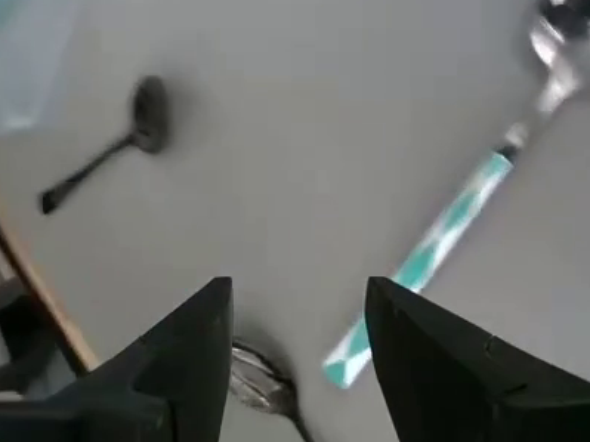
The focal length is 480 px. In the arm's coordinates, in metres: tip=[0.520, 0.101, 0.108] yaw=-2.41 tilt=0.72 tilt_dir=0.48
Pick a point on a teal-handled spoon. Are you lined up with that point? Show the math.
Teal-handled spoon: at (463, 222)
Going straight down, the gripper lands at: (452, 234)
Error right in the image: about 0.003 m
Error up in the image: about 0.005 m
Image right, in the arm's axes = (cos(yaw), sin(yaw)) = (cos(-2.41), sin(-2.41)) = (-0.744, -0.668)
Image up, in the arm's axes = (-sin(yaw), cos(yaw)) = (0.668, -0.744)
Move = error right * image right + error up * image up = 0.003 * (-0.744, -0.668) + 0.005 * (0.668, -0.744) = (0.001, -0.006) m
New position = tip + move = (0.520, 0.101) + (0.001, -0.006) = (0.521, 0.095) m
Length of the move = sqrt(0.001^2 + (-0.006)^2) = 0.006 m
Lined up (within 0.02 m)? 0.006 < 0.02, so yes
